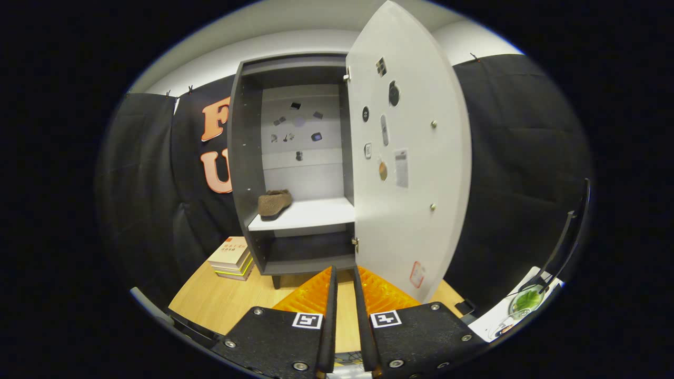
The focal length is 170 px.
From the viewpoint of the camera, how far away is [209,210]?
630 mm

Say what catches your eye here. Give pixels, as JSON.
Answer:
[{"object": "white sheet", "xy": [506, 316]}, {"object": "shoe cabinet", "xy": [295, 158]}, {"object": "small green dish", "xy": [527, 300]}, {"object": "wooden desk", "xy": [221, 300]}, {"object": "white shelf", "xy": [308, 213]}, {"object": "cabinet door", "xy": [408, 158]}]
